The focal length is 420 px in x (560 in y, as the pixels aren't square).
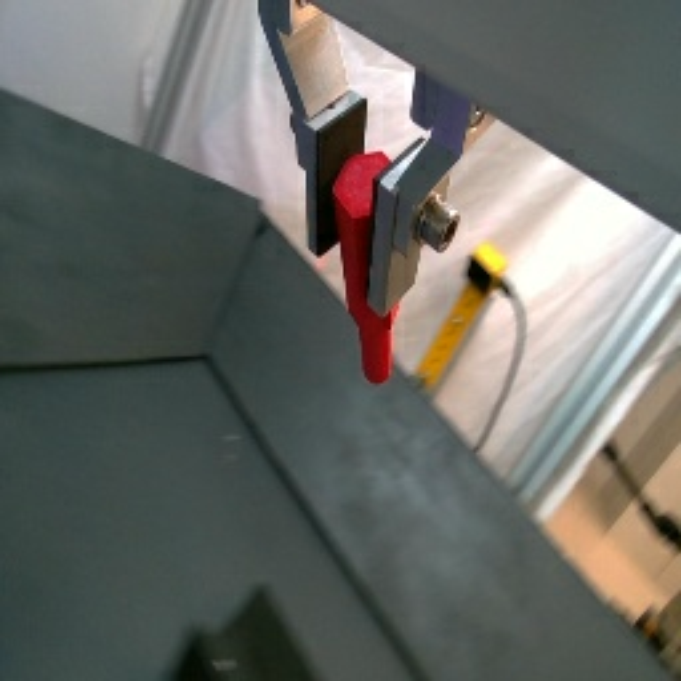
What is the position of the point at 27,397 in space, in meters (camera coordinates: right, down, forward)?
(-0.295, 0.039, 0.399)

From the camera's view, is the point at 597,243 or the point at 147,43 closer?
the point at 597,243

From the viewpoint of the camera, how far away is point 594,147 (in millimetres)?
62

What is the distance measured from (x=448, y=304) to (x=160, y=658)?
0.517 m

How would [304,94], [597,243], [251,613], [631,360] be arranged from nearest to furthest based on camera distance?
[304,94], [251,613], [631,360], [597,243]

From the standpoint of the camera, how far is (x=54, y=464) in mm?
369

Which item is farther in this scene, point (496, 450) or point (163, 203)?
point (496, 450)

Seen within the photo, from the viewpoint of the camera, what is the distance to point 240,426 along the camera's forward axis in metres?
0.560

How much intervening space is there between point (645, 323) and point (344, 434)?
0.392 meters

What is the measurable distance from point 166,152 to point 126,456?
0.641 metres

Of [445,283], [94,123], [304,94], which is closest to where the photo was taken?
[304,94]

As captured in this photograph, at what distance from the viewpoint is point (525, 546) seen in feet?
1.639

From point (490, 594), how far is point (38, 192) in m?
0.593

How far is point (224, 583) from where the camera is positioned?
392 millimetres

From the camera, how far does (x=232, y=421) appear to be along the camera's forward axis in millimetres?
560

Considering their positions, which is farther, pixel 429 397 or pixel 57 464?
pixel 429 397

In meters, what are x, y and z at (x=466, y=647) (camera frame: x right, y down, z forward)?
(0.149, 0.253, 0.457)

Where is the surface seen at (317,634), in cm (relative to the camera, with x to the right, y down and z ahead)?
(-1.5, 21.9, 41.4)

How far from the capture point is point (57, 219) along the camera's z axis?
43.9 cm

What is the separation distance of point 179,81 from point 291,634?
2.845 feet

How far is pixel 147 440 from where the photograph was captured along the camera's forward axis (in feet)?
1.480

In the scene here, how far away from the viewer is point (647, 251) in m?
0.539

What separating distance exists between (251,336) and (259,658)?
35.2 centimetres
